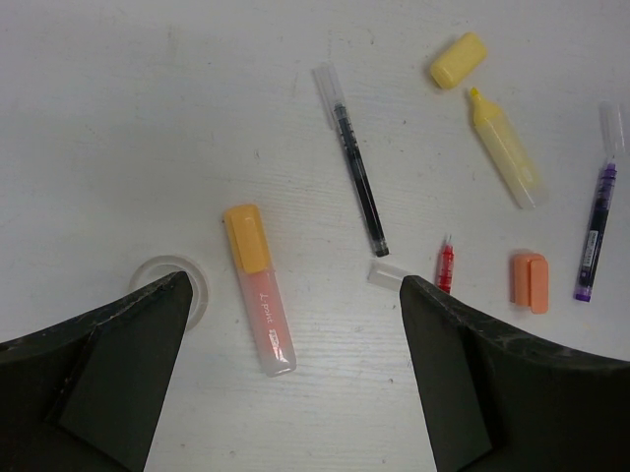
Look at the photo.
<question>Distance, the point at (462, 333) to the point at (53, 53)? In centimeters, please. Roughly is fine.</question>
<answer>29 centimeters</answer>
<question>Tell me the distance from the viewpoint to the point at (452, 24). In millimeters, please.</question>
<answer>The point at (452, 24) sits about 293 millimeters away.</answer>
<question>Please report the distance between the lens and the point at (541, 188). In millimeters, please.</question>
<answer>Somewhere near 299 millimeters.</answer>
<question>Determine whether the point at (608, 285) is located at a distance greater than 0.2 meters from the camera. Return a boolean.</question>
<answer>True</answer>
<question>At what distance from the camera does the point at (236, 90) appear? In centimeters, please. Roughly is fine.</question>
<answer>About 27 centimeters.</answer>
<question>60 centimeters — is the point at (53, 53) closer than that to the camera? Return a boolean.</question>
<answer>True</answer>
